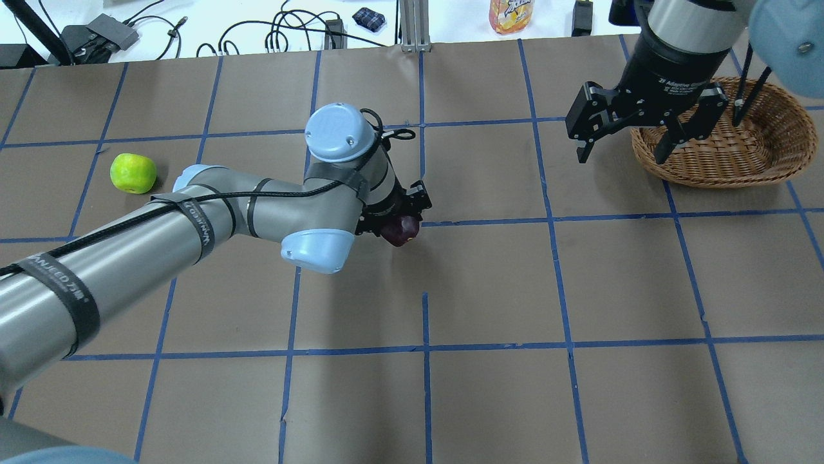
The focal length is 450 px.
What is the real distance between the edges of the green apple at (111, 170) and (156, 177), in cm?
7.8
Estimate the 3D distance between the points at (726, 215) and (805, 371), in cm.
29.1
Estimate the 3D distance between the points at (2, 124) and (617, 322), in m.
1.406
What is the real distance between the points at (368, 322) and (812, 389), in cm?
73.7
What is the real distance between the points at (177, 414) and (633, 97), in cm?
82.7
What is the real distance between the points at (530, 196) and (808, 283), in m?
0.507
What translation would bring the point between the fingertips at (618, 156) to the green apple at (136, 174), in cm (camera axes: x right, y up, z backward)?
-80.4, 2.4, -35.6
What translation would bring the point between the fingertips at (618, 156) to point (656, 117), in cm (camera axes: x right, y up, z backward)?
0.6, 2.8, 7.5
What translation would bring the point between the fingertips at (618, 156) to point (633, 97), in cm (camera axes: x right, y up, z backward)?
-2.9, 4.2, 9.5
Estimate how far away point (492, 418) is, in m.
0.733
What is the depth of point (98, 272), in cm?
35.9
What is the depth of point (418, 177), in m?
0.932
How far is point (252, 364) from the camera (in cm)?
79.3
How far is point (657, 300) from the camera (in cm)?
79.9
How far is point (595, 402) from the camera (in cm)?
73.8
